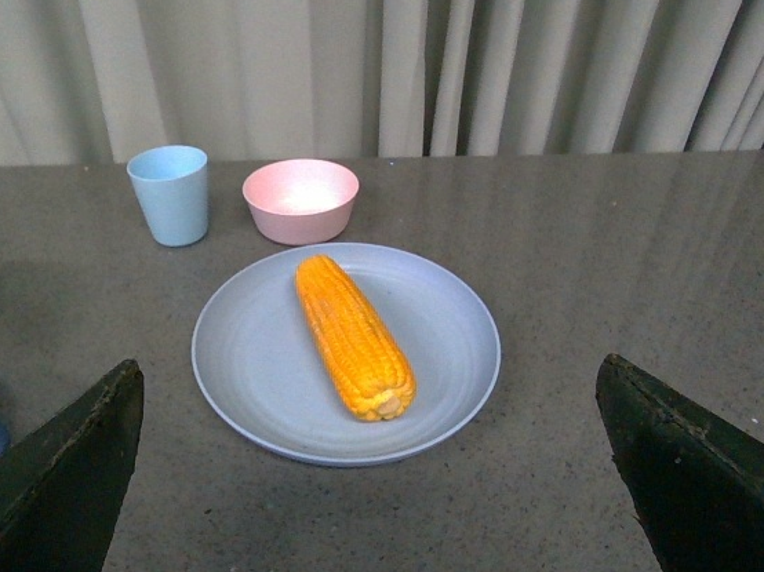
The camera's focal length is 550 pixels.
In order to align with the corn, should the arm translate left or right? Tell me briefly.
For the corn, it's right.
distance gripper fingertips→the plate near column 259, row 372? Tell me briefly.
My estimate: 31 cm.
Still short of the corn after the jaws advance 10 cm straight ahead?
yes
